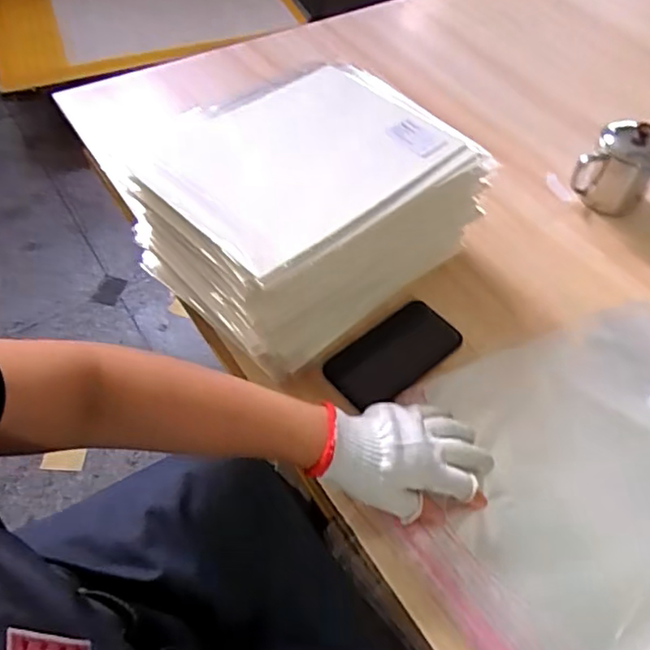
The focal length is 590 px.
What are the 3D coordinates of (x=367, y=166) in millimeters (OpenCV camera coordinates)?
(42, -157, 590)

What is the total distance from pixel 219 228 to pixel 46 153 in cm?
169.5

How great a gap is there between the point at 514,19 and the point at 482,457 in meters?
0.951

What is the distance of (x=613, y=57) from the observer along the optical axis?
43.97 inches

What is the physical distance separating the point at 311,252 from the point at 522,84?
83.5 centimetres

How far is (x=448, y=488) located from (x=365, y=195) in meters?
0.279

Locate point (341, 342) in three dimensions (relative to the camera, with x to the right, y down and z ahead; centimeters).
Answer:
(1.8, 1.9, 63.4)

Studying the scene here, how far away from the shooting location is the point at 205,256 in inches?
21.42

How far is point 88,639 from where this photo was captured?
346mm

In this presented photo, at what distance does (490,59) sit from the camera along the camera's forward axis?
44.95 inches

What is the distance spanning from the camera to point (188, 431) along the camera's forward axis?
1.496 feet

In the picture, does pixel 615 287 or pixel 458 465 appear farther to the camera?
pixel 615 287

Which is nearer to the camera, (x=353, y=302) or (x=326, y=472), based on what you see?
(x=326, y=472)

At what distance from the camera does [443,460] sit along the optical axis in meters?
0.514

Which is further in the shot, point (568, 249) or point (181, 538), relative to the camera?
point (568, 249)

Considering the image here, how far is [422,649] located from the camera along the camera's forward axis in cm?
48.3

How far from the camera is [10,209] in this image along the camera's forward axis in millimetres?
1827

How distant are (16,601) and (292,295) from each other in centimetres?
31.6

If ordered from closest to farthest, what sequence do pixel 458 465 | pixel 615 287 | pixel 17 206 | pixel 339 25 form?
1. pixel 458 465
2. pixel 615 287
3. pixel 339 25
4. pixel 17 206

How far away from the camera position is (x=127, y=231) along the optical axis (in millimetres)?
1767

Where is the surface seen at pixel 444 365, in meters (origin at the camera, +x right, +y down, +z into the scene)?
(0.127, 0.043, 0.635)

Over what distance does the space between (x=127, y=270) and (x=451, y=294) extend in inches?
49.63

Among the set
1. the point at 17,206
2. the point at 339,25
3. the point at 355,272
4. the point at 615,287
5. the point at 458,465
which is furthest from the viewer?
the point at 17,206
